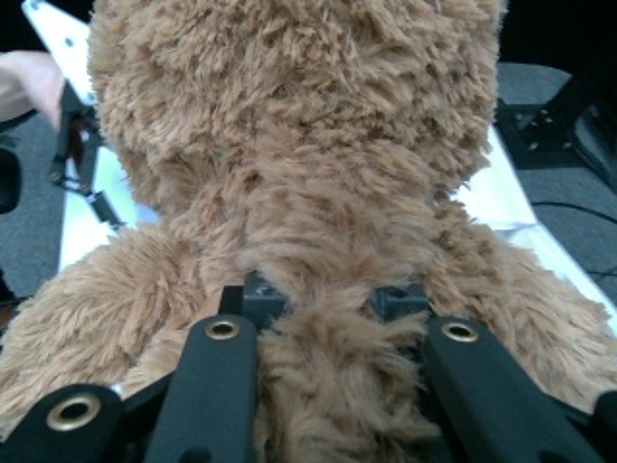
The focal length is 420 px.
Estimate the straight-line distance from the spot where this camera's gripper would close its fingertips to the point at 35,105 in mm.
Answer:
350

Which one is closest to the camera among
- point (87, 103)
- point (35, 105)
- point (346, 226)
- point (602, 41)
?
point (346, 226)

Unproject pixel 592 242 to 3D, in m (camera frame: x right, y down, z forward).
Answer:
(0.933, 0.035, 1.450)

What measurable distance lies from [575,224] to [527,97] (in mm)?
533

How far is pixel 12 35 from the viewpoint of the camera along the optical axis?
3.609 ft

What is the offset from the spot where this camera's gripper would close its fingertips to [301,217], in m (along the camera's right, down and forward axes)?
(-0.001, -0.010, -0.022)

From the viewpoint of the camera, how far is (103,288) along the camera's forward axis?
0.353 ft

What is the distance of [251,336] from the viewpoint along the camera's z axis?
2.86 inches

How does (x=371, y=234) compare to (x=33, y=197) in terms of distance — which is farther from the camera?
(x=33, y=197)

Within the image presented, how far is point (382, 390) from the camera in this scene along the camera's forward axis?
7.8 centimetres

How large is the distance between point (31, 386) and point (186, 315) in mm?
37

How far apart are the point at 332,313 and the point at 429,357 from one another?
0.019 metres

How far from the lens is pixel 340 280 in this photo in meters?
0.089

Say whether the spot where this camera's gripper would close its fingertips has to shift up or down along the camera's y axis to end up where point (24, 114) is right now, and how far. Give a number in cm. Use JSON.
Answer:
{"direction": "up", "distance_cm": 11.7}

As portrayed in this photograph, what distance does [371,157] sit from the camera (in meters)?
0.094

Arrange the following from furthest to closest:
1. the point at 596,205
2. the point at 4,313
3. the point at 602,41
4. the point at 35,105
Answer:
the point at 596,205
the point at 602,41
the point at 4,313
the point at 35,105

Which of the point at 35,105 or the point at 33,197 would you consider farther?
the point at 33,197

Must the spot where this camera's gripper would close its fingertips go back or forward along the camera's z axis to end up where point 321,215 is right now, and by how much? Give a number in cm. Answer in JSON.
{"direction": "back", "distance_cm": 2.2}

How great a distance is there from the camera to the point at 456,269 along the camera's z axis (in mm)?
108

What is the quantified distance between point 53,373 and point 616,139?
1.886 metres

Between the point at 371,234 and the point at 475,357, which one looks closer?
the point at 475,357

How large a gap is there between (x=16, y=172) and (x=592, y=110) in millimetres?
1836

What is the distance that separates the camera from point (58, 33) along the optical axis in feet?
0.849

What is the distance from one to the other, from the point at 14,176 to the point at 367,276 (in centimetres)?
48.4

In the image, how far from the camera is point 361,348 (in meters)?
0.080

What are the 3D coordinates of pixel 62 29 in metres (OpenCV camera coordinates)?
(-0.160, -0.132, 0.260)

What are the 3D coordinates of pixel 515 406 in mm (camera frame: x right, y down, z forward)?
(28, 24, 60)
